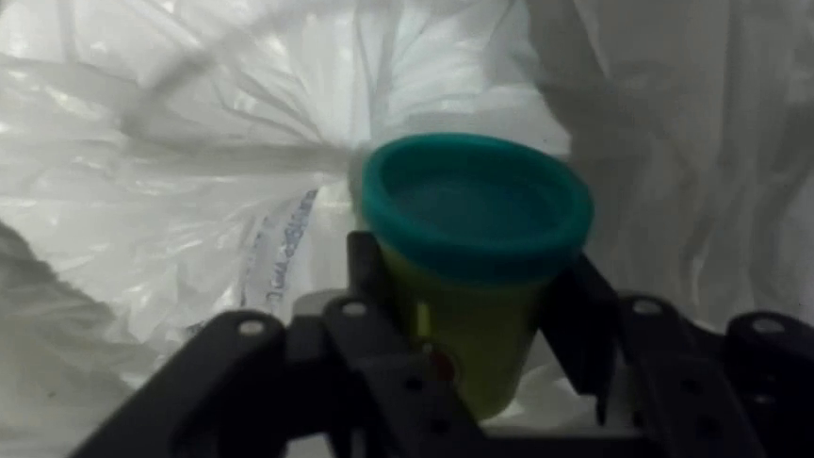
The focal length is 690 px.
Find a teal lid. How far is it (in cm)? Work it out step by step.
Position in the image: (477, 204)
Opposite edges: (361, 200), (592, 217)
Span in pixels = sqrt((592 - 361)^2 + (217 - 200)^2) = 232 px
Actual span ≈ 4.8 cm
Depth = focal length * actual span / span in pixels = 690 * 4.8 / 232 = 14.3 cm
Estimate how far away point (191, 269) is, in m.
0.198
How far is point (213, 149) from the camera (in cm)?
19.0
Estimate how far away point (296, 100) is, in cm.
18.5
